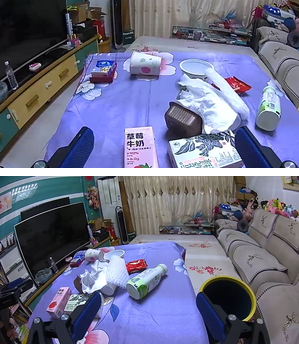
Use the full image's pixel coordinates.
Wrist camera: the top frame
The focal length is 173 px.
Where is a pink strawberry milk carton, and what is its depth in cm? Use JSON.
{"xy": [142, 164], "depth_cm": 23.3}
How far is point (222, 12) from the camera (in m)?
2.736
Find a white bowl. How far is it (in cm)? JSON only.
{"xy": [196, 66], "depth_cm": 50.8}
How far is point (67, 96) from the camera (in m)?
1.622
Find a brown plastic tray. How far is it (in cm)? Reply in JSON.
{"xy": [183, 119], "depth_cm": 29.3}
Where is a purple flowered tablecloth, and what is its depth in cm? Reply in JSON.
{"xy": [112, 110], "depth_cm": 39.6}
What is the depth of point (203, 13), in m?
2.829
